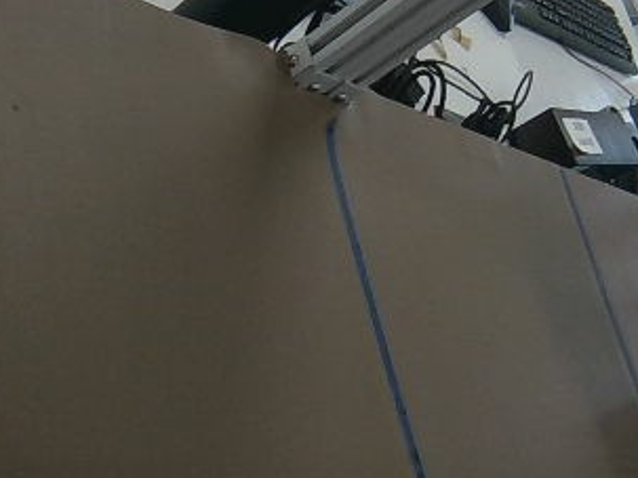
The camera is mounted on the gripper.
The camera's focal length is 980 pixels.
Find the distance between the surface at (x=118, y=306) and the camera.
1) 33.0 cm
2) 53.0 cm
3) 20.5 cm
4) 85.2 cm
2)
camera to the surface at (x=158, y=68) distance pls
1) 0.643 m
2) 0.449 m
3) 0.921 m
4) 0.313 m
1)
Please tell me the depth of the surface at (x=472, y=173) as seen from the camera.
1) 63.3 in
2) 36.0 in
2)
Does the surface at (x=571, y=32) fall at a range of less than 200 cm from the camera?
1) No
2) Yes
2)
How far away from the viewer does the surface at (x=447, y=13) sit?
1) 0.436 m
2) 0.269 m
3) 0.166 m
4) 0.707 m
4)
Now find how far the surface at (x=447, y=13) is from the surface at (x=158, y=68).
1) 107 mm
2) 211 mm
2)
